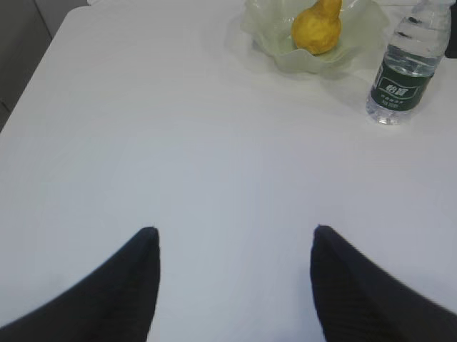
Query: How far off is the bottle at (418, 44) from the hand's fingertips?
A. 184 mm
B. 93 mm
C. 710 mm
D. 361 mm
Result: D.
